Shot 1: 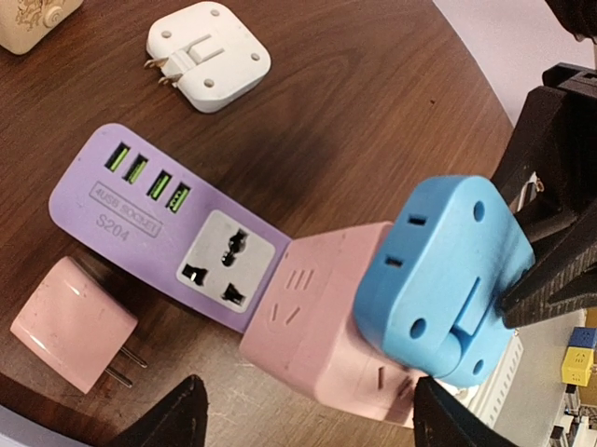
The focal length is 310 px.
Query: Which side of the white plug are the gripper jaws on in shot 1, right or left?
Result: right
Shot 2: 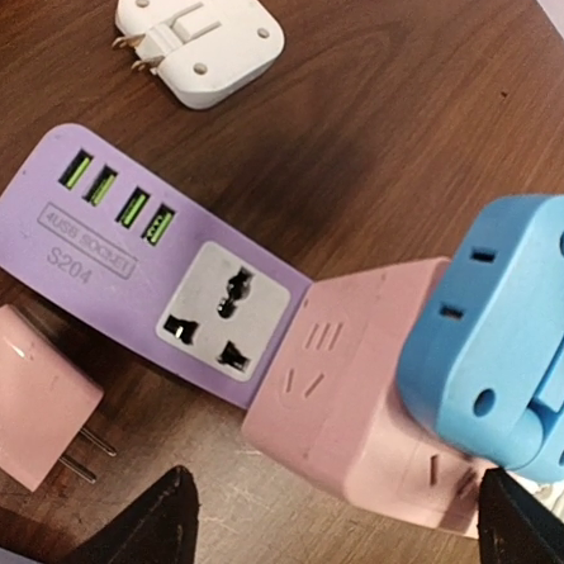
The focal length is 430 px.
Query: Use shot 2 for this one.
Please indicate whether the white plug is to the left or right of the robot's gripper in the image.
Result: left
